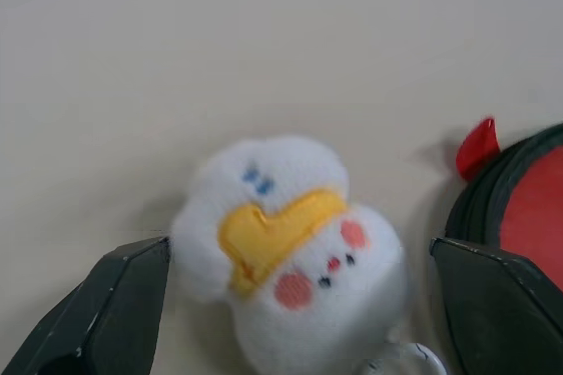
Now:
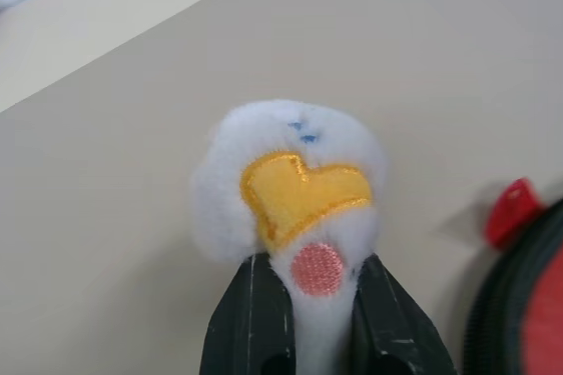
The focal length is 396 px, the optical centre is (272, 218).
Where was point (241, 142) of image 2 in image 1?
moved
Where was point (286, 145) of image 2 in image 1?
moved
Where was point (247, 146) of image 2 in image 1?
moved
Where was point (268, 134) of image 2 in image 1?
moved
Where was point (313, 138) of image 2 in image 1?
moved
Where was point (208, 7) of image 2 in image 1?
out of view
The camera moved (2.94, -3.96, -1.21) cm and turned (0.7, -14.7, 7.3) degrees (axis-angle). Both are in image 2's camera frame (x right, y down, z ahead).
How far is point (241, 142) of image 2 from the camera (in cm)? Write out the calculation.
Same point in image 1: it moved, so can't triangulate
Estimated depth ≈ 9.1 cm
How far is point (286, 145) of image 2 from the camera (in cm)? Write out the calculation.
Same point in image 1: it moved, so can't triangulate
Estimated depth ≈ 8.8 cm
